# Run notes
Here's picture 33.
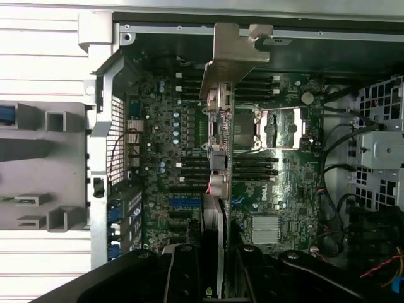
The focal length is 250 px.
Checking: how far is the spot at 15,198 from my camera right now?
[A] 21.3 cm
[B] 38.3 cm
B
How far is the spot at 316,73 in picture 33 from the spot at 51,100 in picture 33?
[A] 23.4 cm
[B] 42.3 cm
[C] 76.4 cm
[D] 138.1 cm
B
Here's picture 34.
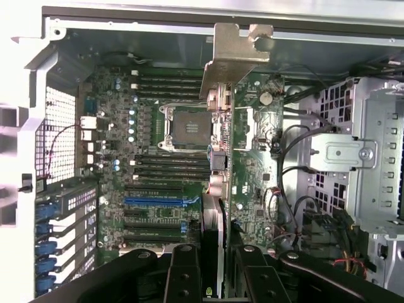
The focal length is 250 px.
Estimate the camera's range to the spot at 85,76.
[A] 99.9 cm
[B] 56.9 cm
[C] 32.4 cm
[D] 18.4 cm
C
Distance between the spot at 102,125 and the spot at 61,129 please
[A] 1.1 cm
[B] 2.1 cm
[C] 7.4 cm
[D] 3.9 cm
C
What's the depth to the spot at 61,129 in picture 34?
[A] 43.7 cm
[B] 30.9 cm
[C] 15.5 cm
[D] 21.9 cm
B
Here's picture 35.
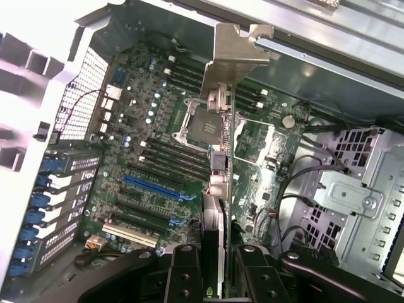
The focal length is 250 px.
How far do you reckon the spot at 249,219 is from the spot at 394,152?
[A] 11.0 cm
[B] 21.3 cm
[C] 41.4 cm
B
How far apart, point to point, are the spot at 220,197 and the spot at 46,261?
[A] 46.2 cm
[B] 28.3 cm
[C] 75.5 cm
B
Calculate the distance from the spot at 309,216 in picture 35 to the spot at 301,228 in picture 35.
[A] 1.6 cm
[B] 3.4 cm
B
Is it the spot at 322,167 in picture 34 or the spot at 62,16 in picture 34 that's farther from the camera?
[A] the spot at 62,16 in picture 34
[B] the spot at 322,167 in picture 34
B
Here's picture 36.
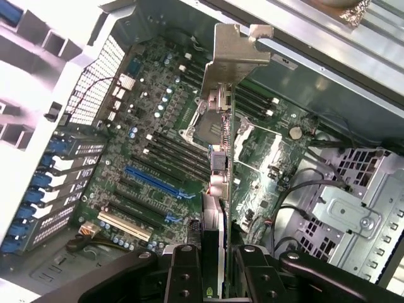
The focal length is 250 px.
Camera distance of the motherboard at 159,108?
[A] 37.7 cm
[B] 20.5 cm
A
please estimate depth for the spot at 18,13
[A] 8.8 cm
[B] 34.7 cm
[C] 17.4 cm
B
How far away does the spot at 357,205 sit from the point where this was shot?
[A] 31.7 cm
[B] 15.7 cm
A
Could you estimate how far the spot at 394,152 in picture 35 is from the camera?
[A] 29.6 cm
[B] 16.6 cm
A
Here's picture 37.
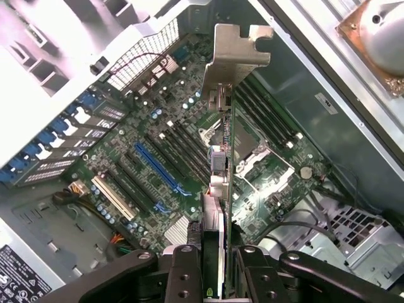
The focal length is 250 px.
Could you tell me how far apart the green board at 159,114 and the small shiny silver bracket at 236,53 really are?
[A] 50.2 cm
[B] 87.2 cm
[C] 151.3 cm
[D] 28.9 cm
D
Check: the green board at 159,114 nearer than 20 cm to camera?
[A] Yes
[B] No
B
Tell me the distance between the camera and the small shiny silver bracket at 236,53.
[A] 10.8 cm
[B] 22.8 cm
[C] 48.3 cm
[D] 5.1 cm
A
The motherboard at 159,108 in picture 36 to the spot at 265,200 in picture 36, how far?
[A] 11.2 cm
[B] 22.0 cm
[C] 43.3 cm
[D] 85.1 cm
B
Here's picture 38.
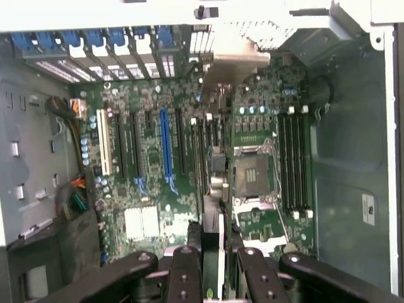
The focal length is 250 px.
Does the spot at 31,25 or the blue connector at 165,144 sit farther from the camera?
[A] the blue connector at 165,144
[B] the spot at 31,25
A
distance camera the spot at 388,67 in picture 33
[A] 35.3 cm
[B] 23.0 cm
A
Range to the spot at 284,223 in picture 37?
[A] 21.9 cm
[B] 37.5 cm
B
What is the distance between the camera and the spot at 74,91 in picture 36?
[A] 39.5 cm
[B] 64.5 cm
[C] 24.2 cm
C
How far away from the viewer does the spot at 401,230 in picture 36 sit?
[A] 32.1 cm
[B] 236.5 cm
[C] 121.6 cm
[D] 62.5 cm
A
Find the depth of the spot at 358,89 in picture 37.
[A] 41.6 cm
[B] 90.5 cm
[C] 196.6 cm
A
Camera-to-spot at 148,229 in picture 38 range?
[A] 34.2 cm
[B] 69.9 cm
A
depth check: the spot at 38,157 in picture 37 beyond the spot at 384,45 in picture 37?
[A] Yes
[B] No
B
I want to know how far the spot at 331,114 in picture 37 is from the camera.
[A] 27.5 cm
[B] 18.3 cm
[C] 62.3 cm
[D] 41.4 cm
A
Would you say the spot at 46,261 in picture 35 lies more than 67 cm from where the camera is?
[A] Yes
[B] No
B
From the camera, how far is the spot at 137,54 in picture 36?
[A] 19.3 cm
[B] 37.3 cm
B
